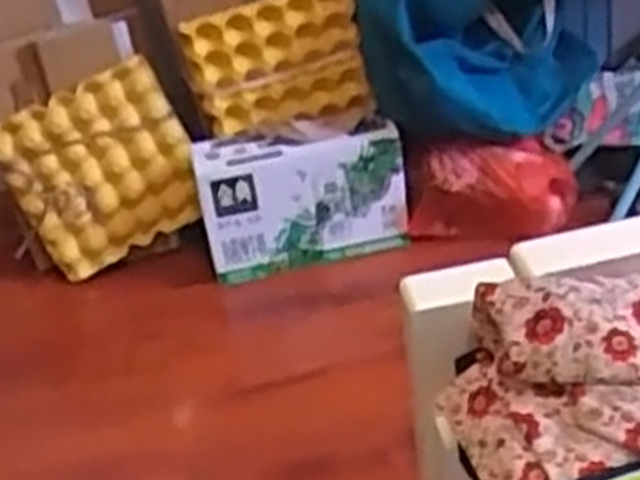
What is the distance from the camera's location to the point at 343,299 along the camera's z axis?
5.744 feet

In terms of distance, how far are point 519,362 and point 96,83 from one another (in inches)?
45.47

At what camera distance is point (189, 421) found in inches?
63.78

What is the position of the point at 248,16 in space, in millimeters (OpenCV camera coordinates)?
(-112, -349, 1759)

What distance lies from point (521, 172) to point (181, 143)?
0.562 meters

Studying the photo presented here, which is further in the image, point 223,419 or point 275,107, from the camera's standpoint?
point 275,107

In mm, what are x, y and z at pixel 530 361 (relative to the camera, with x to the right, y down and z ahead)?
(158, 91, 820)

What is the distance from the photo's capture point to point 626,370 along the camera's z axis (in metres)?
0.812

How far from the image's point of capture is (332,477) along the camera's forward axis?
4.653 feet

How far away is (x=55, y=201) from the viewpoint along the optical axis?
1845 millimetres

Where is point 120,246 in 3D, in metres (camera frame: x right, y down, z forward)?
(-0.331, 0.011, 1.856)

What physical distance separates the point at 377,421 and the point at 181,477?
272mm

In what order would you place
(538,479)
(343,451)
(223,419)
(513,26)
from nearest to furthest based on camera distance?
(538,479)
(343,451)
(223,419)
(513,26)

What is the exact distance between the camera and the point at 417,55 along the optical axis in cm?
166.6

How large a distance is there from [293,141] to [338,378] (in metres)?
0.402

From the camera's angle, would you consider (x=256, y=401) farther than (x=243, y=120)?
No

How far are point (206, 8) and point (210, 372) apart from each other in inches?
22.57

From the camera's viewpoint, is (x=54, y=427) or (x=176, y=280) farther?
(x=176, y=280)

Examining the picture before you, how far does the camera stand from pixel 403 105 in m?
1.816

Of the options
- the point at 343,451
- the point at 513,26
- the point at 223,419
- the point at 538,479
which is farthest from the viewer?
the point at 513,26

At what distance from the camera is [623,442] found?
0.795m

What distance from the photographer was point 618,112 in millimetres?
1852

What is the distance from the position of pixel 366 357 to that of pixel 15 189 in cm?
68.0
